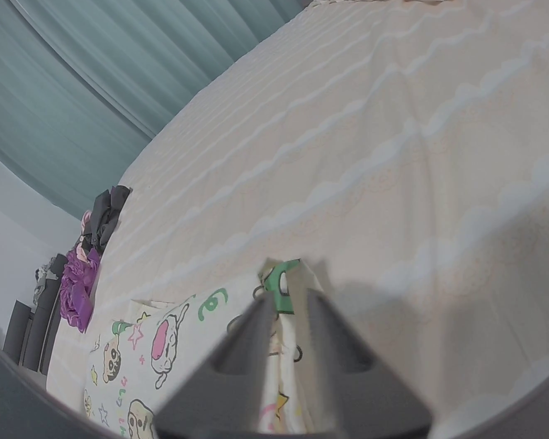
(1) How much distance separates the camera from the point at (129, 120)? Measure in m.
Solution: Depth: 1.296 m.
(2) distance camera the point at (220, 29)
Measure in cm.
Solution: That's 95.9 cm.
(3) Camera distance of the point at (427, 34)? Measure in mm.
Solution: Around 146 mm.
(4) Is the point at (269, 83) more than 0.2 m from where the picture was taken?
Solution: yes
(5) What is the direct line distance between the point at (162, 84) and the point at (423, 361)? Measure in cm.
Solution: They're about 165.9 cm apart.
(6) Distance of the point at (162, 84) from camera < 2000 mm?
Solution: yes
